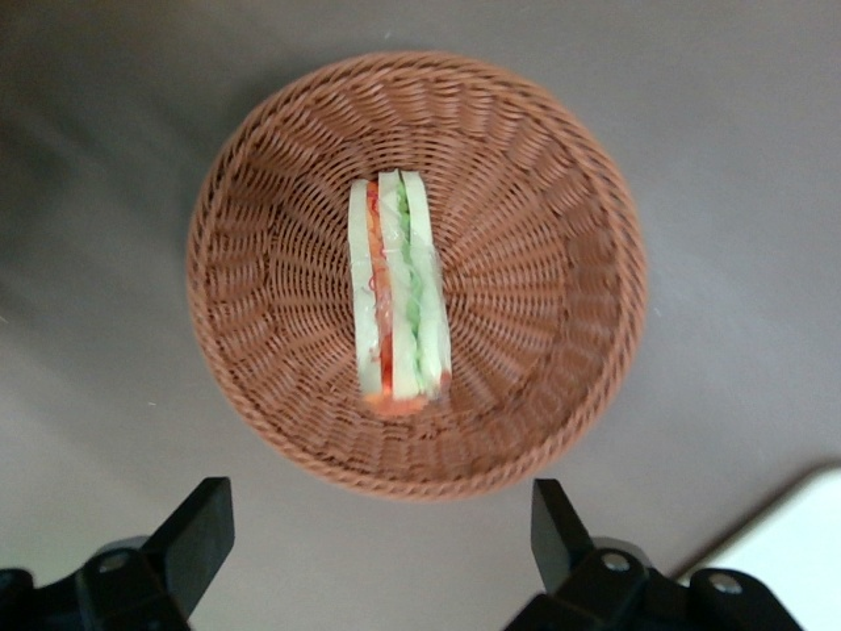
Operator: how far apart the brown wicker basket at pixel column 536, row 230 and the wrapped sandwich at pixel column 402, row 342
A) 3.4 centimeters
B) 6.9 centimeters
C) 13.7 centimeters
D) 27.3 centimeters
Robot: C
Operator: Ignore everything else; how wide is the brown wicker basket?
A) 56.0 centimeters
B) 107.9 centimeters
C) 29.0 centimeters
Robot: C
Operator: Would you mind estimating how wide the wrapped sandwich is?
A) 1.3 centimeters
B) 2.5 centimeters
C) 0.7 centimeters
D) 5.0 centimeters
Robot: D
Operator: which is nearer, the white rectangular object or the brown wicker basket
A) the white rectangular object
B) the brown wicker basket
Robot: B
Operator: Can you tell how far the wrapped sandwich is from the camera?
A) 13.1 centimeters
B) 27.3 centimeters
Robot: B
